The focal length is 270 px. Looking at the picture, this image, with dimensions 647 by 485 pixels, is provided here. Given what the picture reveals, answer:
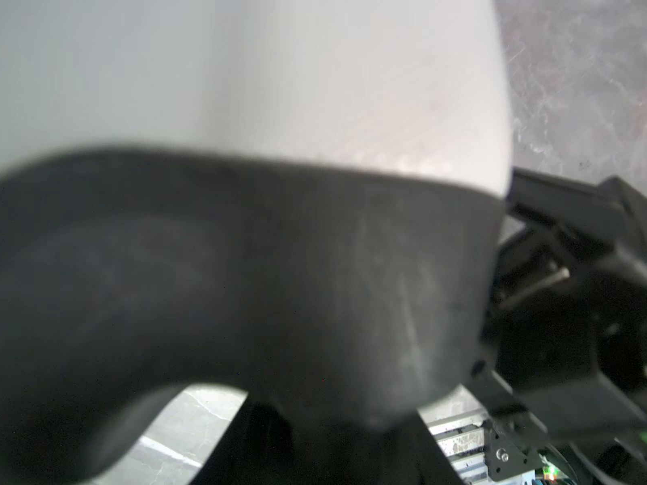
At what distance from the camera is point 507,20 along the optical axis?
0.305 meters

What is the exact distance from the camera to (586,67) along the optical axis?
1.084 ft

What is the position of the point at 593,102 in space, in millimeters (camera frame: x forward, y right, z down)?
(335, 344, -166)

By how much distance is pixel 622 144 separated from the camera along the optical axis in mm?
348

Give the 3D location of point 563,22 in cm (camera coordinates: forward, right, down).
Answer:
(32.0, 28.9, -24.7)

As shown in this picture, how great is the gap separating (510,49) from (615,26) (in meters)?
0.165

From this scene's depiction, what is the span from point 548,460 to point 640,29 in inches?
21.69

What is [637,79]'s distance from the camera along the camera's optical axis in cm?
34.7

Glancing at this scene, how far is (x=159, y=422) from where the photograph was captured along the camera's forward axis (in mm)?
244

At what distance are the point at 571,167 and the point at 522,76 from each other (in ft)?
0.406

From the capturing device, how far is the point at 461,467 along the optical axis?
31.7 centimetres

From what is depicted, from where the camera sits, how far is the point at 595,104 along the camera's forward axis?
336 mm

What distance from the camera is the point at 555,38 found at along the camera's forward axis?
319 millimetres

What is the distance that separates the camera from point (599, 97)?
13.25 inches

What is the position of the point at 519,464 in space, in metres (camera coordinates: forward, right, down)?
(0.067, 0.051, 0.053)

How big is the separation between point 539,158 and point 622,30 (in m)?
0.197

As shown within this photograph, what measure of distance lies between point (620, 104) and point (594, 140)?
6.0cm
